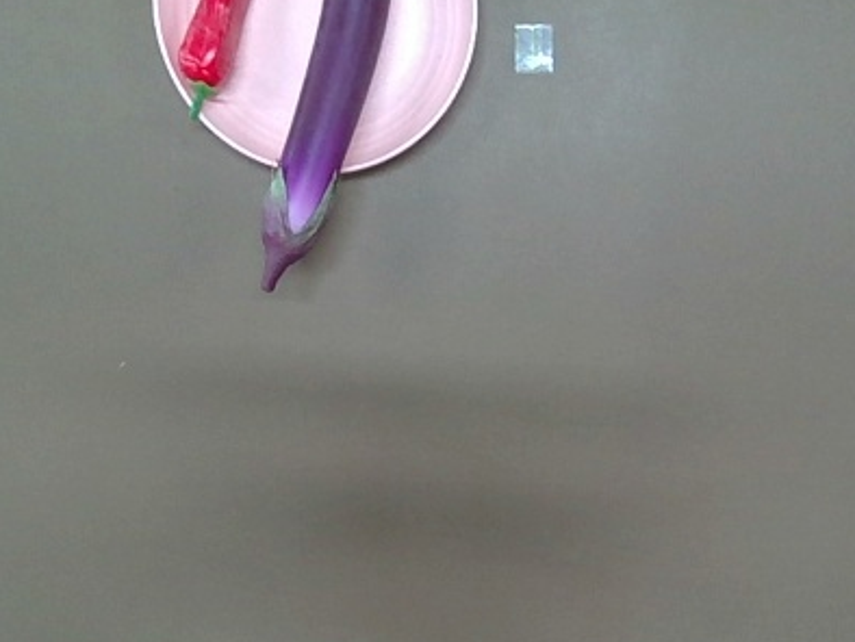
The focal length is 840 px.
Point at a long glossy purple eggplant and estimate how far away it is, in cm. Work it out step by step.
Pixel: (343, 57)
Edges: (303, 79), (364, 94)
Size in pixels = √((364 - 303)² + (94 - 79)²) = 63 px
True size ≈ 3.7 cm
Distance = focal length · true size / size in pixels = 840 · 3.7 / 63 = 49.3 cm
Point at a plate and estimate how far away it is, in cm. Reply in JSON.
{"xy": [430, 31], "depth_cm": 53.4}
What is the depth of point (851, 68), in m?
0.549
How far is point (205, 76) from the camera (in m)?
0.516
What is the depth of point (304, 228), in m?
0.512
